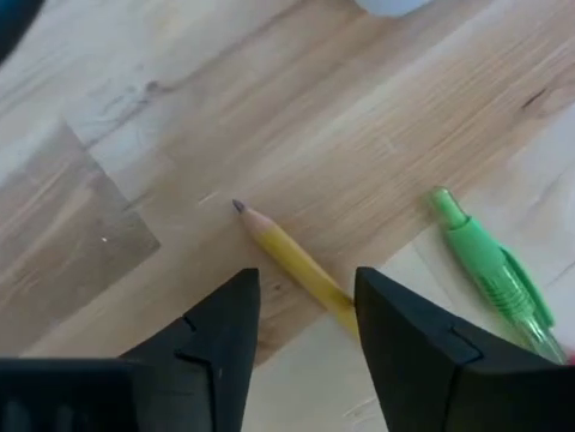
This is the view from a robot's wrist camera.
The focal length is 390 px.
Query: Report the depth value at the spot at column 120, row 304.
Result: approximately 9.3 cm
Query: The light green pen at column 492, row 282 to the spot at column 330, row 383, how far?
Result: approximately 5.4 cm
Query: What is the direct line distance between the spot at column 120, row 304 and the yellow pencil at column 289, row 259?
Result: approximately 4.3 cm
